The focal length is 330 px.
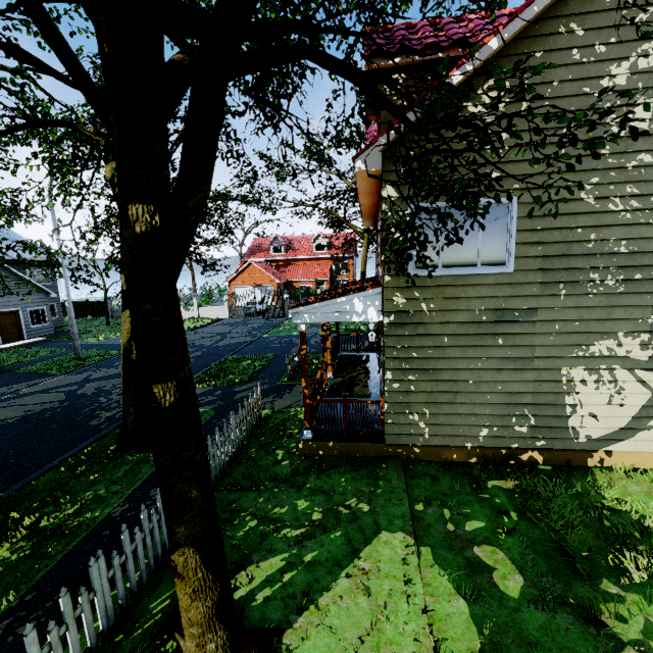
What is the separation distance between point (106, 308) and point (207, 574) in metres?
32.1

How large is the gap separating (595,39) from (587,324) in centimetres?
496

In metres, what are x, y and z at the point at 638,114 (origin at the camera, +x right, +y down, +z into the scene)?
(5.41, -3.68, 5.67)

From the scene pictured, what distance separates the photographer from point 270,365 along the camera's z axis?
15484 mm

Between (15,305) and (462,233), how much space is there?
29.2 meters

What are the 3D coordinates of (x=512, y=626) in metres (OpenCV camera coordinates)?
(2.23, 3.60, 3.91)

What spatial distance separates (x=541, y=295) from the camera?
6402mm

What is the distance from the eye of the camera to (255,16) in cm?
694

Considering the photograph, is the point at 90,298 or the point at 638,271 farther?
the point at 90,298

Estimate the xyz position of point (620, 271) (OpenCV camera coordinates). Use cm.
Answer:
(554, -103, 614)

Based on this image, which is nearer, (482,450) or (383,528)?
(383,528)

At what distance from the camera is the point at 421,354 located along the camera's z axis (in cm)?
689

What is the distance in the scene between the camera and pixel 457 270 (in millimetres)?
6516

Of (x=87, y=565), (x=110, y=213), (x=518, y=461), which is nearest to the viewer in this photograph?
(x=87, y=565)

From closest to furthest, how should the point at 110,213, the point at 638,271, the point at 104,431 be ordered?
the point at 638,271 < the point at 104,431 < the point at 110,213

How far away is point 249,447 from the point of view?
829 centimetres

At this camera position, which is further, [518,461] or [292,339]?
[292,339]

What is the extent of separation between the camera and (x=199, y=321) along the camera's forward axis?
3125 centimetres

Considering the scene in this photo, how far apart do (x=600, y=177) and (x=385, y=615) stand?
7794 millimetres

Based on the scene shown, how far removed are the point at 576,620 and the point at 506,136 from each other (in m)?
7.34

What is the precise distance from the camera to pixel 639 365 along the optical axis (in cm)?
639

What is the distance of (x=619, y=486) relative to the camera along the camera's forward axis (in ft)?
20.5

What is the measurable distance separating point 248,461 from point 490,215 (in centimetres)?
741
